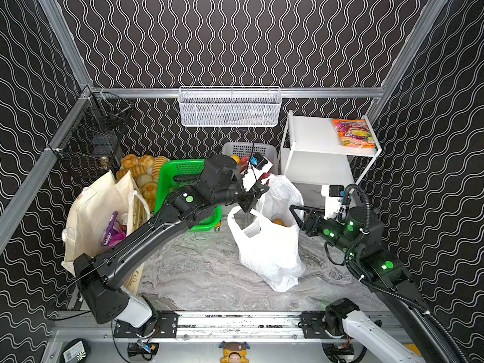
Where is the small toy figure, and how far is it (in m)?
(234, 351), 0.693 m
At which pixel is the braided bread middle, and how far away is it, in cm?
(145, 169), 116.4 cm
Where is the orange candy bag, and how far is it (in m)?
(352, 133), 0.812 m
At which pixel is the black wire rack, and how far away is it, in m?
(90, 142), 0.941 m
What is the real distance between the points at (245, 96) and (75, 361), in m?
1.057
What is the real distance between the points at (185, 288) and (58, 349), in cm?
41.8
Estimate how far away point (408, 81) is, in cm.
83.9
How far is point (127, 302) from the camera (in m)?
0.467
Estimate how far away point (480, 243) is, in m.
0.583
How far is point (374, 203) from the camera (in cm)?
102.4
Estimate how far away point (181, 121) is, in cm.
93.9
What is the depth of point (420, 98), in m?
0.781
